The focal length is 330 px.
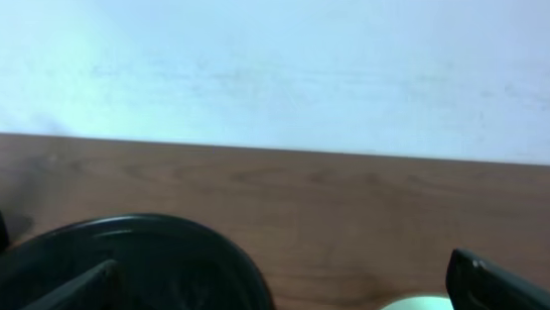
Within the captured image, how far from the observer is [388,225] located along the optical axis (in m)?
0.46

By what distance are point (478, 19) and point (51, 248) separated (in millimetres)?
684

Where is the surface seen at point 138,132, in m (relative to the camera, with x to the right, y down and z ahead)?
(-0.272, -0.044, 0.652)

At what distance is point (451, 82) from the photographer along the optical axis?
556mm

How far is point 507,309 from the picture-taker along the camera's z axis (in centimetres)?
7.0

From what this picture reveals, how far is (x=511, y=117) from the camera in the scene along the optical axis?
0.58 metres

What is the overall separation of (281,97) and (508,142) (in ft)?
1.41

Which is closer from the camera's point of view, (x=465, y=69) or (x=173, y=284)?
(x=173, y=284)

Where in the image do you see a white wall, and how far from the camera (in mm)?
[279, 64], 560 mm

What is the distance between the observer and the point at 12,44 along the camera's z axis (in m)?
0.59

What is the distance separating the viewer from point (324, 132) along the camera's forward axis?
62.3 centimetres

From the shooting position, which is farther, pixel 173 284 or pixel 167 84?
pixel 167 84

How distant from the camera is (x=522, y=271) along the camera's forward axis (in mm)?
396

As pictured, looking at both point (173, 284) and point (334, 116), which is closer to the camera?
point (173, 284)

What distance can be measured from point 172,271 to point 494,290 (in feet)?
1.22

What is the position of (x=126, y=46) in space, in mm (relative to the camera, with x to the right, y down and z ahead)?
(-257, -186, 567)

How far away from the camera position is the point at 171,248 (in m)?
0.41

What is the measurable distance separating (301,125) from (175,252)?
32.6cm
